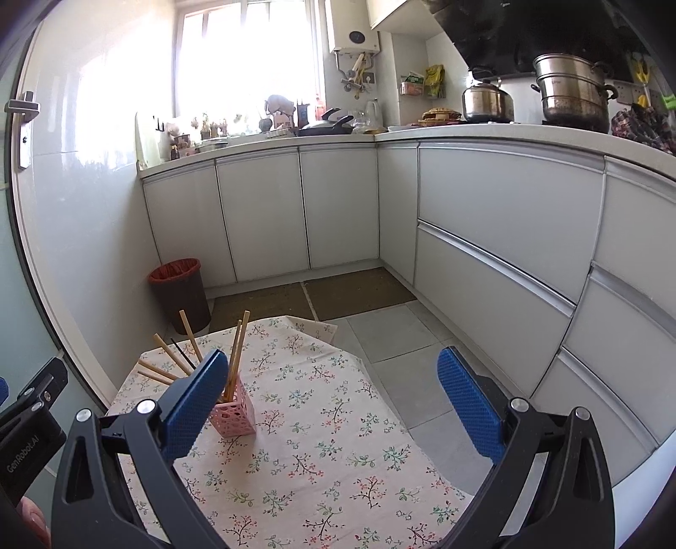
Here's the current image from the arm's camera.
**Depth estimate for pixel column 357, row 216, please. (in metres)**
Roughly 1.344 metres.

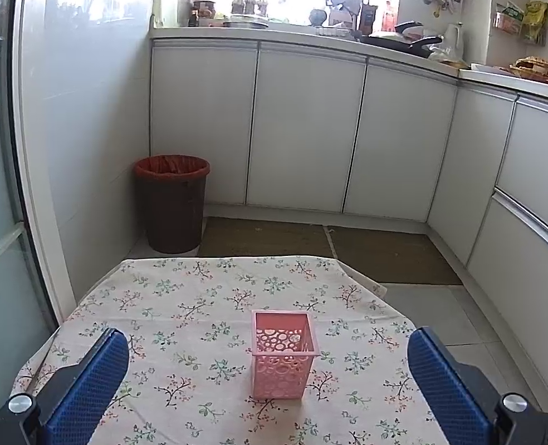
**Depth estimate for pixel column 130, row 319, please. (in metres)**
Roughly 0.516 metres.

